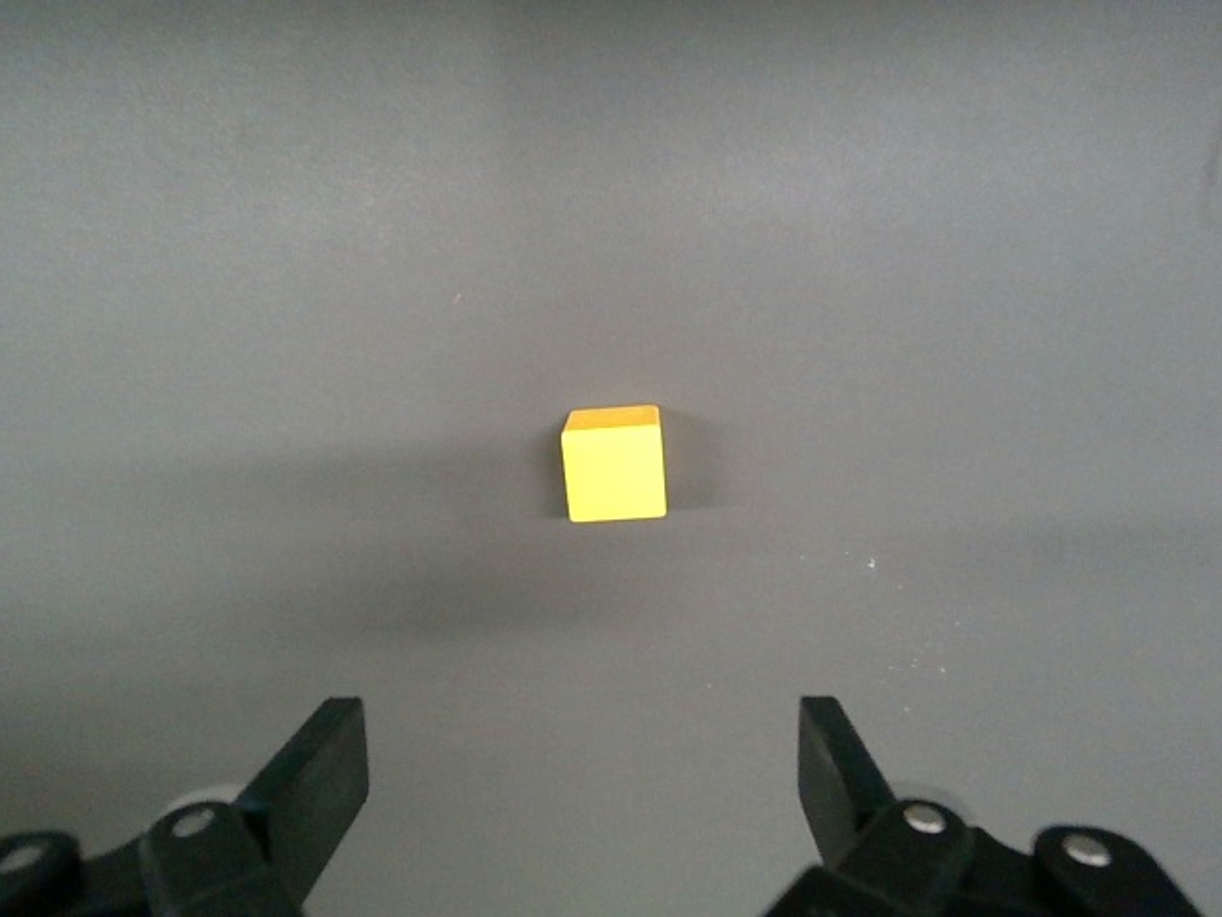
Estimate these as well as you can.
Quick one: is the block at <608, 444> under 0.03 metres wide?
nope
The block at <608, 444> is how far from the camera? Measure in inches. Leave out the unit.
14.6
